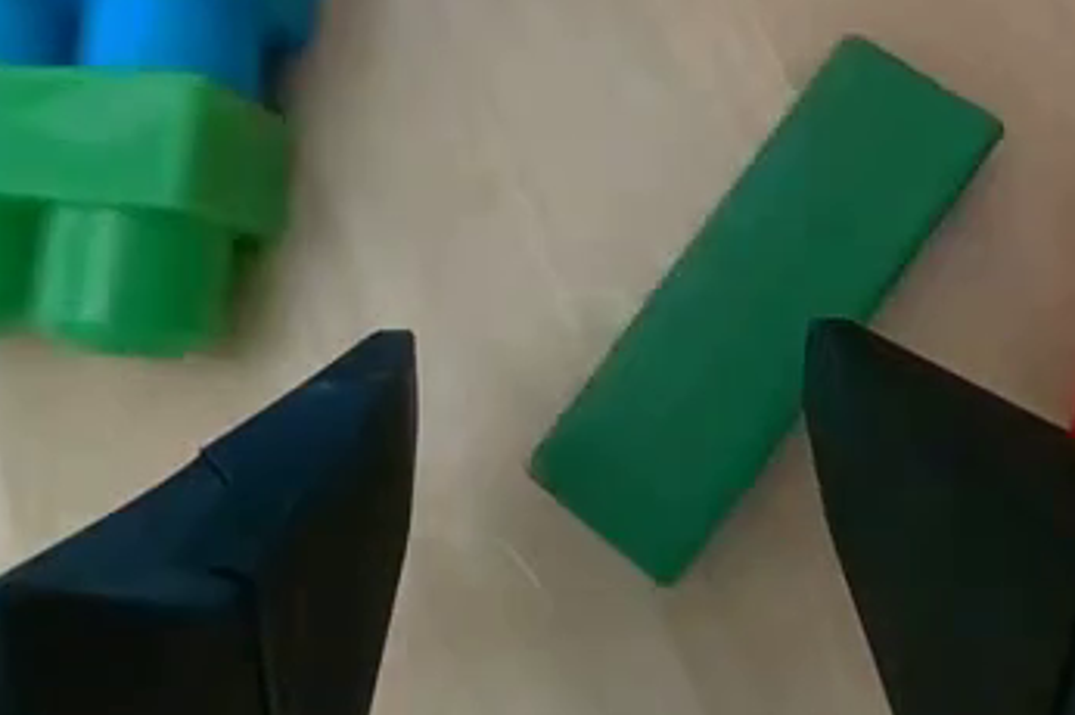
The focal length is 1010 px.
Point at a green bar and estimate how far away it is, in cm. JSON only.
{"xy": [654, 452], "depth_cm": 13.1}
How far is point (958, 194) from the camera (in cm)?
13.4
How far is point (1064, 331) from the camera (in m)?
0.139
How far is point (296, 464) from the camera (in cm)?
7.5
